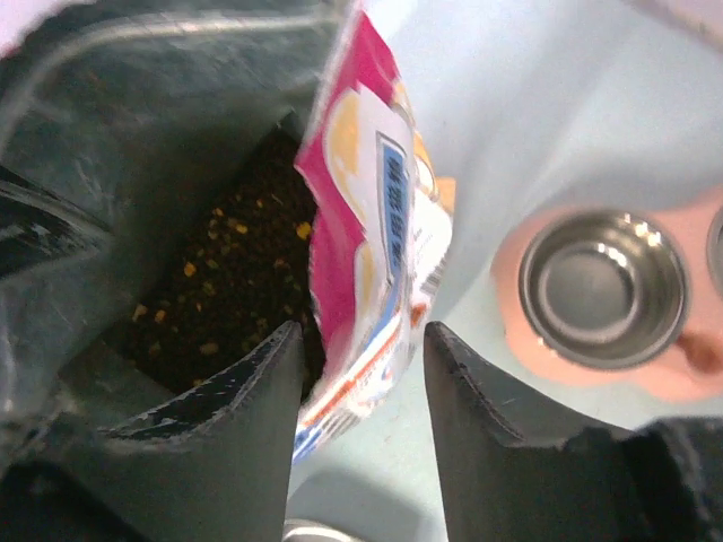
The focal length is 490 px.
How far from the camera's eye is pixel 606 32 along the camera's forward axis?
481 mm

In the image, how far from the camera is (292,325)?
14.9 cm

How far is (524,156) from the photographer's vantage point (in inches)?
18.44

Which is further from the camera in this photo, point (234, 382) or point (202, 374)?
point (202, 374)

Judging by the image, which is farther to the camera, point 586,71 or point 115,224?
point 586,71

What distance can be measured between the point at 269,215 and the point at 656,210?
1.160 ft

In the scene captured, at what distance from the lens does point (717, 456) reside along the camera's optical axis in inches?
1.27

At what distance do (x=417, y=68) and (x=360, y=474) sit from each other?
1.307 feet

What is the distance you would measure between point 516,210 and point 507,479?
42.7 centimetres

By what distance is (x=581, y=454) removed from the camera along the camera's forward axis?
0.04 meters

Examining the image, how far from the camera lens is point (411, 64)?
495 mm

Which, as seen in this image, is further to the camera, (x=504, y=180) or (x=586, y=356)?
(x=504, y=180)

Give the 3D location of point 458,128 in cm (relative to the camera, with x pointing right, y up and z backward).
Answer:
(9.5, 14.1, -48.0)

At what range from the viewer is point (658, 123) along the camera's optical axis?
1.512ft

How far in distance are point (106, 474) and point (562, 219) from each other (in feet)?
1.34

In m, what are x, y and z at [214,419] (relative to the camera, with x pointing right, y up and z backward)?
(-0.023, -0.023, -0.077)

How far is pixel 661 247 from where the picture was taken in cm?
39.2
